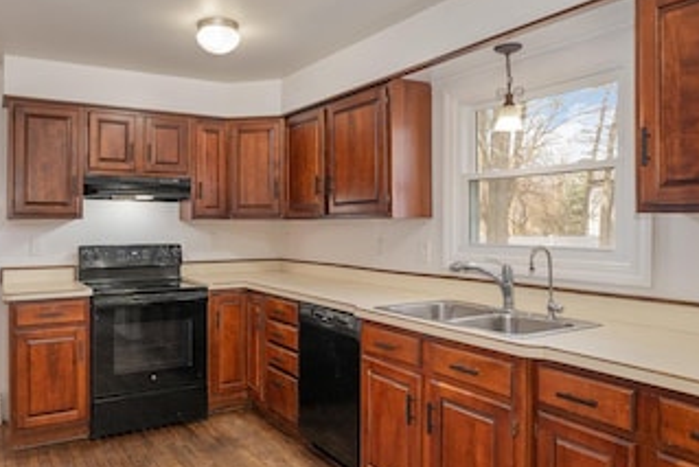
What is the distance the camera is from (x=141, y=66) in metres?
3.87

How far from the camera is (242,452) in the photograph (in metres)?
3.33

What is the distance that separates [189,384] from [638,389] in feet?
9.31

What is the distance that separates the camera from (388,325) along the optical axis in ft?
8.92

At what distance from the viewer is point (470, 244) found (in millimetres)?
3315

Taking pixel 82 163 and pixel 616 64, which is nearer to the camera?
pixel 616 64

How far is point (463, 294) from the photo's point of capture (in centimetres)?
324

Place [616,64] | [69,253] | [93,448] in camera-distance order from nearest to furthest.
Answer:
[616,64], [93,448], [69,253]

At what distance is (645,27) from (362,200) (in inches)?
69.5

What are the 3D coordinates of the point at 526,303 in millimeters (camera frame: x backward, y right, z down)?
(-2858, 841, 350)

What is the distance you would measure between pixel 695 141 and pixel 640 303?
76cm

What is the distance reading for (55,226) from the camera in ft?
12.7

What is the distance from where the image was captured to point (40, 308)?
10.6 ft

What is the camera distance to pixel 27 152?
138 inches

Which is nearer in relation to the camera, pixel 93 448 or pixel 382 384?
pixel 382 384

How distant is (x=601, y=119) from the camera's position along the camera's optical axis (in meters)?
2.76

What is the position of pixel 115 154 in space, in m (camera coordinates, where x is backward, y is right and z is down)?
(-3.83, -1.70, -0.56)

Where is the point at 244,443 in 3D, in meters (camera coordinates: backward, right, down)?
(-3.47, -0.69, 1.35)

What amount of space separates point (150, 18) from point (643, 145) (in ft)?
8.04

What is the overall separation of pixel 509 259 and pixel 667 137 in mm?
1151

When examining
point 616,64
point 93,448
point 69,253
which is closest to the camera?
point 616,64

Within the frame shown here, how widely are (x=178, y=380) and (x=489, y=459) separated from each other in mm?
2286

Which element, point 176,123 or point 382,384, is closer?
point 382,384
